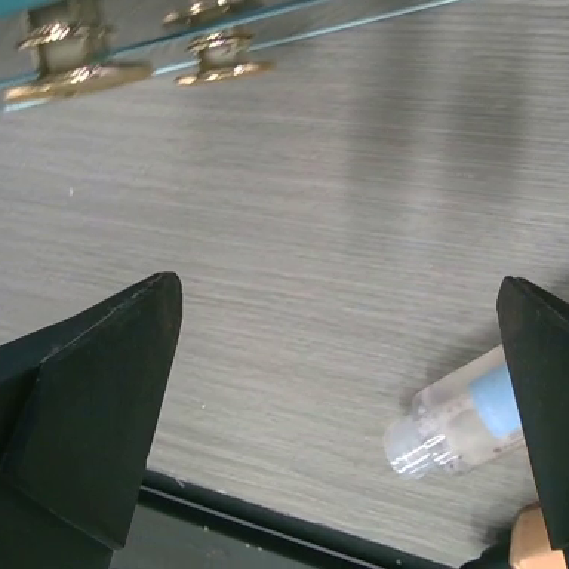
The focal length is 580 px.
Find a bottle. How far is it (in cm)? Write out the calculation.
Position in the image: (461, 423)
Edges: (434, 383), (477, 464)
Apparent span = √((477 − 434)² + (464 − 383)²) = 92 px
Physical span ≈ 3.7 cm
Distance from the camera = focal length × physical span ÷ apparent span = 580 × 3.7 ÷ 92 = 23.3 cm
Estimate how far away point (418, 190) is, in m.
0.260
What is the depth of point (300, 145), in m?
0.273
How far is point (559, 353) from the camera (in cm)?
10.8
